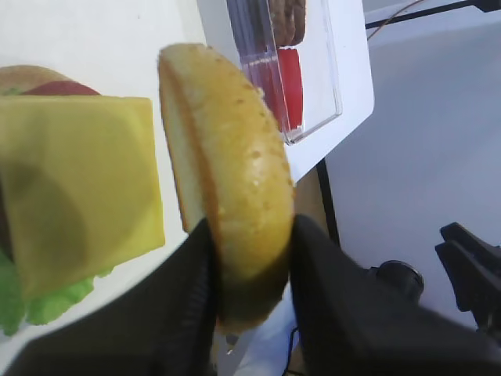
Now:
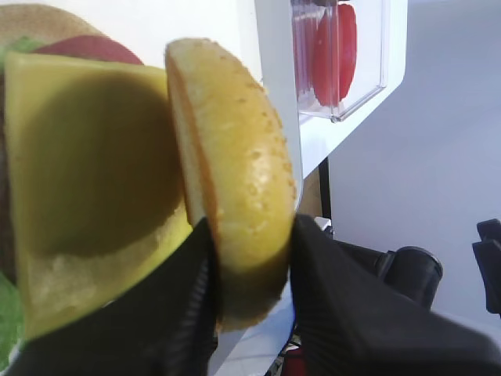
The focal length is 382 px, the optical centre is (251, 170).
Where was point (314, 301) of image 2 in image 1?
on the gripper
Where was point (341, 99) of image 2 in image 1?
[295, 125]
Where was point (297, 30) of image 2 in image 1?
[250, 73]
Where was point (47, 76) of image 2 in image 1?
[26, 109]
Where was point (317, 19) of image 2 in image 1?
[266, 63]
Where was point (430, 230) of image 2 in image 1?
hidden
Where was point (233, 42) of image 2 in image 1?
hidden
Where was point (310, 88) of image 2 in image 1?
hidden
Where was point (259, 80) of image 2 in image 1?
hidden
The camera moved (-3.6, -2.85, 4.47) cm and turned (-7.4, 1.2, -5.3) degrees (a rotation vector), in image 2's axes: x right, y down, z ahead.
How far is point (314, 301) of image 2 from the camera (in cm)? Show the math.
Same point in image 1: it moves with the camera, so can't triangulate
Estimated depth ≈ 8.7 cm
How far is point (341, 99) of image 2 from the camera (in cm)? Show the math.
Same point in image 1: (295, 125)
Lens distortion: small
With the camera's turn undone = (295, 125) rotated by (7.4, -1.2, 5.3) degrees = (294, 78)
Shift in x = 294 − 341 = -47 px
Pixels from centre = 294 − 251 = 43 px
Depth = (focal length × move right − pixels from centre × move ahead) ÷ shift = (382 × (-3.6) − 43 × 4.47) ÷ (-47) = (-1375.2 − 192.21) ÷ (-47) = -1567.41 ÷ (-47) = 33.3 cm
